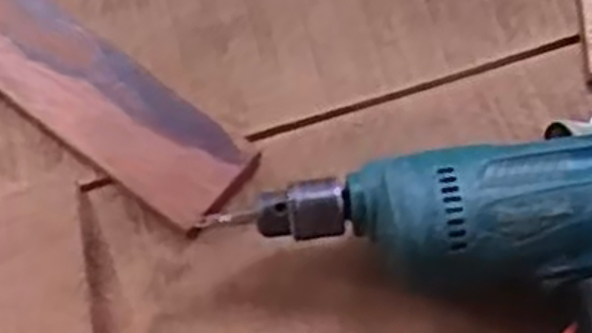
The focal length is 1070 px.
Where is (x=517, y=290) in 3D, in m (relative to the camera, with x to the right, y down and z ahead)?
(0.118, 0.066, 0.561)

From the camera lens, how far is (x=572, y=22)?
2.150ft

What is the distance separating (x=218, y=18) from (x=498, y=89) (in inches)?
7.00

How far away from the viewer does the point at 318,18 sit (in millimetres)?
677

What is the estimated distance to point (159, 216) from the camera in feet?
2.05

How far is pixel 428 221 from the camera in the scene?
549 mm

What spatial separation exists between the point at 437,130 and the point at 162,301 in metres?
0.19

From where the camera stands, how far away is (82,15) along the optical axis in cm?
68.2

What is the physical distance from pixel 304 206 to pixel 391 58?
0.13 m

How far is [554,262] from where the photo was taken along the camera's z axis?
21.74 inches

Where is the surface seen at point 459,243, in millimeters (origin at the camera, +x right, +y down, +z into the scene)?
(84, 39, 545)

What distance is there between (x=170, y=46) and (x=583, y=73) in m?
0.25

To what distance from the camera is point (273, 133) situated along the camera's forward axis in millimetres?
641

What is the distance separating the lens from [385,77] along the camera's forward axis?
65.0 centimetres

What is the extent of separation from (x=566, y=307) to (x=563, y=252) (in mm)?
32

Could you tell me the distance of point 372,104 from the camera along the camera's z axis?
2.118ft

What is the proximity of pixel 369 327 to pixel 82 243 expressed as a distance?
168 millimetres

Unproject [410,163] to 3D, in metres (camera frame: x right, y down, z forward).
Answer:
(0.061, -0.002, 0.565)
